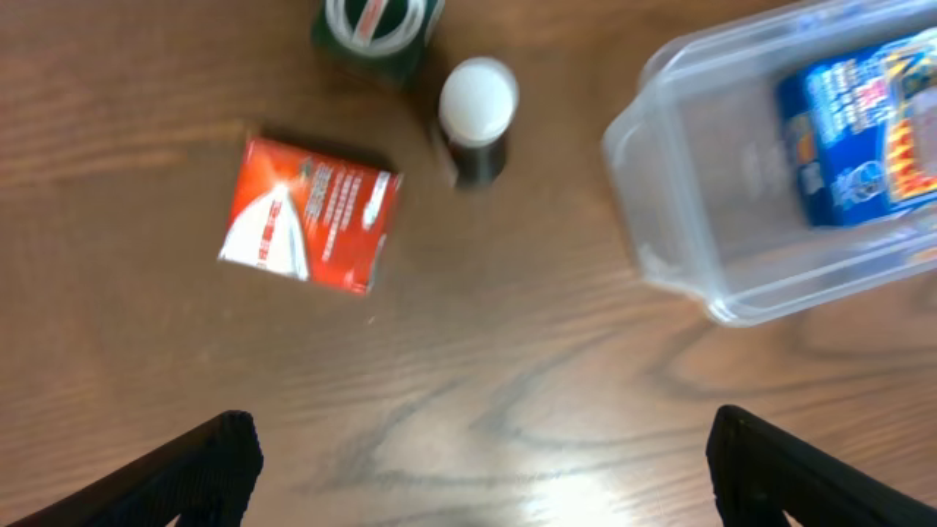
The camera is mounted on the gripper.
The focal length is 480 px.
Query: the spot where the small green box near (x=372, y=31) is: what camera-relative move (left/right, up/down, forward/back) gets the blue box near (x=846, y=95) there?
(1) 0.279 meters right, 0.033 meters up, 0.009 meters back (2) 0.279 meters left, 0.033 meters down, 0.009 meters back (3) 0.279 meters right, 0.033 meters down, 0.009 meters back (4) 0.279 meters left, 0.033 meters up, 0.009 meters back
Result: 4
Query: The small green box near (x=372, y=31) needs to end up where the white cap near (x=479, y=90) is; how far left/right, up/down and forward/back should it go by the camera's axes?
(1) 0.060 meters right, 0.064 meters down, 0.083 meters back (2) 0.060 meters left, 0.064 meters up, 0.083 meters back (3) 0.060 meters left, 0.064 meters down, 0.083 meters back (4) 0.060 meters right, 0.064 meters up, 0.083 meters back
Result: 1
